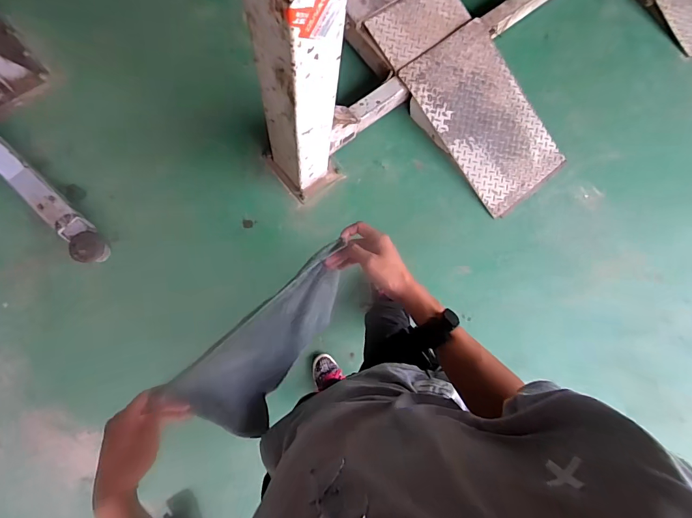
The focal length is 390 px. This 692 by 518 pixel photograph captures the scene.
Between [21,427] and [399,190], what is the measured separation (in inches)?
71.23

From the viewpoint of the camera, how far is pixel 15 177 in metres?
1.557

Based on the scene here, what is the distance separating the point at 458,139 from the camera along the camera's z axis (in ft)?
5.859

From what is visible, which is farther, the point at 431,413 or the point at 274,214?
the point at 274,214

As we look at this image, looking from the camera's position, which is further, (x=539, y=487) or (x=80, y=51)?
(x=80, y=51)

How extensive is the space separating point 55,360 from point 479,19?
2.334 metres

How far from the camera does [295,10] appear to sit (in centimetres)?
78.7

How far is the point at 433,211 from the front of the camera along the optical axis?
1.844 meters

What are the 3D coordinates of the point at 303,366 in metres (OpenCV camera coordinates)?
(-0.168, 0.436, 1.562)

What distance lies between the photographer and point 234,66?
1688mm

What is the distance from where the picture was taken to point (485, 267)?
73.76 inches

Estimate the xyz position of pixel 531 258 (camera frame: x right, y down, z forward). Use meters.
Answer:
(0.856, -0.001, 1.781)

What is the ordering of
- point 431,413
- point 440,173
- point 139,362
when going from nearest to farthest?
point 431,413 → point 139,362 → point 440,173

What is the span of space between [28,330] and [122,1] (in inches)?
60.64

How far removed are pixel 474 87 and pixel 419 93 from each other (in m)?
0.276

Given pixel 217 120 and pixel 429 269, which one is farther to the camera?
pixel 429 269

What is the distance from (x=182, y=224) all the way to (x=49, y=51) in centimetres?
98.4

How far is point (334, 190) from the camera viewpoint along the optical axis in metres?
1.735

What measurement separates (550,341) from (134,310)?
182.5 centimetres

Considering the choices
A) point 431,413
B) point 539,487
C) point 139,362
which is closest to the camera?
point 539,487

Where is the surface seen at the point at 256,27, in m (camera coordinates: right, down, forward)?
(-0.215, -0.560, 0.949)

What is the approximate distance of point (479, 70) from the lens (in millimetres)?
1815

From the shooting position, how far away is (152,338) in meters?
1.646
